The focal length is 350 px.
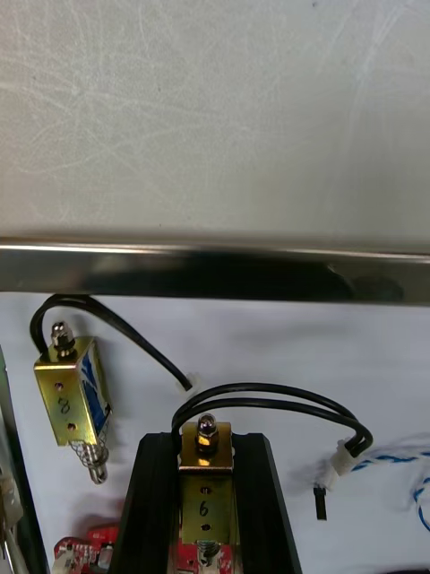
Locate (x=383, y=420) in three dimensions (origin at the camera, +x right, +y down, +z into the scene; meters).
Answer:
(0.063, 0.050, 0.124)

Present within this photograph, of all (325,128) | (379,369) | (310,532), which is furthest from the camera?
(310,532)

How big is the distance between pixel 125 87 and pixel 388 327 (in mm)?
103

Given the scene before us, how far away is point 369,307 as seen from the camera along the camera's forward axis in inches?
4.25

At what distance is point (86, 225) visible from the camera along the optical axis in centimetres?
10.0

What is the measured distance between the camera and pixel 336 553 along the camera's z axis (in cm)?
15.2

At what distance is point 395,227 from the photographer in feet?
0.33

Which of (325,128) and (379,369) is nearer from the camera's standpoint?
(325,128)

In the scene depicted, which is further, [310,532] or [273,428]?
[310,532]

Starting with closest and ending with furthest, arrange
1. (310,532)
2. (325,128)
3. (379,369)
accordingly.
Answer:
1. (325,128)
2. (379,369)
3. (310,532)

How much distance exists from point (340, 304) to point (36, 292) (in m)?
0.09

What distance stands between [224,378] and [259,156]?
0.07 m

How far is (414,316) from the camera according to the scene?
0.11 metres

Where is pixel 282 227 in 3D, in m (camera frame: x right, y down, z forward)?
(0.022, -0.015, 0.100)

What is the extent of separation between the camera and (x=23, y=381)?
118mm

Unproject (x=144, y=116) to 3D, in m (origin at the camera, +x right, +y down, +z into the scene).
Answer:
(-0.016, -0.042, 0.090)

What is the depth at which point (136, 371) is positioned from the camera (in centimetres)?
11.6

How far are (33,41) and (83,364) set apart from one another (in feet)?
0.28

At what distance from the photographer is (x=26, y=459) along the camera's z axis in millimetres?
131

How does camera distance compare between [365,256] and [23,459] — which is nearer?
[365,256]

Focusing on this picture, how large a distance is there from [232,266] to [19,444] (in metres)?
0.10

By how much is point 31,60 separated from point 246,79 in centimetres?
5.3

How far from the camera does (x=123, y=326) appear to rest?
110 millimetres
